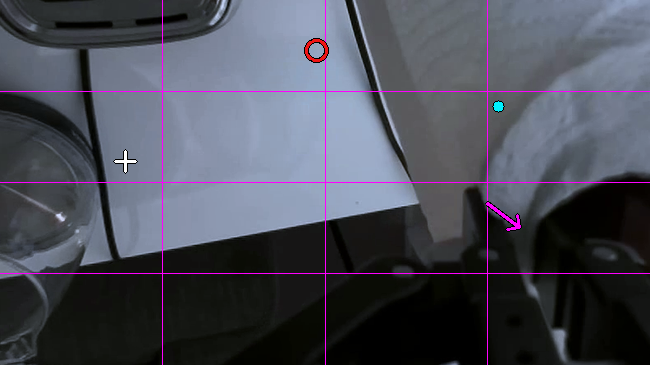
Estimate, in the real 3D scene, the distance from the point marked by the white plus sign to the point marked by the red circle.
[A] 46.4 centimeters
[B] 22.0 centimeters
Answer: B
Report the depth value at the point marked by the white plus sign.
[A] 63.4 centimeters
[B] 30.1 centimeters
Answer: A
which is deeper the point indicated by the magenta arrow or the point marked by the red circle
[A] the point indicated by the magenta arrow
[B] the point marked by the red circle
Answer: B
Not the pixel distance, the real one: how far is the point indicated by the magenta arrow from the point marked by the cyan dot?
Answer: 3.1 centimeters.
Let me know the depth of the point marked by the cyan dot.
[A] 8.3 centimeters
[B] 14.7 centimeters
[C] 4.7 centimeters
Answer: B
